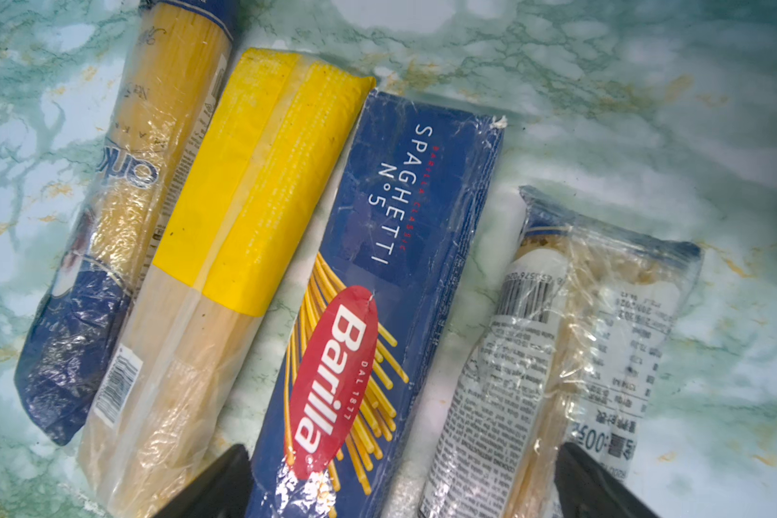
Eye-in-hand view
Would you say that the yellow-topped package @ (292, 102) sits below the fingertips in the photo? no
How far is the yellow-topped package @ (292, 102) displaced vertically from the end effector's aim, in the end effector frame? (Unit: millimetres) 92 millimetres up
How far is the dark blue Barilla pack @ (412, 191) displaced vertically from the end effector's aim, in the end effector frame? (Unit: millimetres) 55 millimetres up
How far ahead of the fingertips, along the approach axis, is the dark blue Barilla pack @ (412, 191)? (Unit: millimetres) 94 millimetres
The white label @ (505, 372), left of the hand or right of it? right
